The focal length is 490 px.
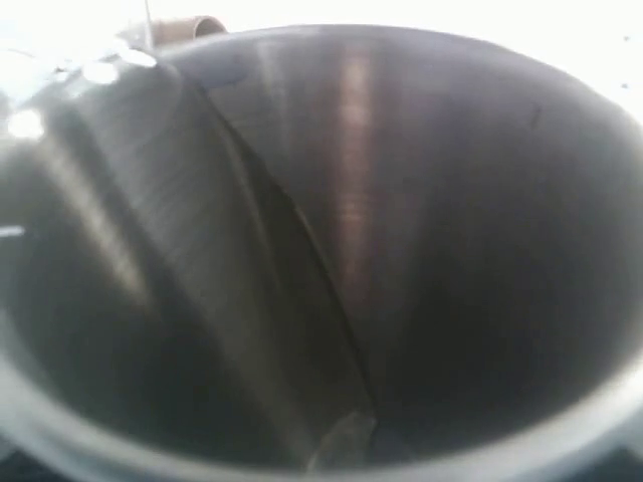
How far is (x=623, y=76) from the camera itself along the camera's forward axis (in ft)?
1.93

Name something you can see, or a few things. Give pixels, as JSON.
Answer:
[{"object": "steel tumbler", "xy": [402, 252]}]

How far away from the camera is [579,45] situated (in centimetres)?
59.6

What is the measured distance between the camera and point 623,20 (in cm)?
58.7
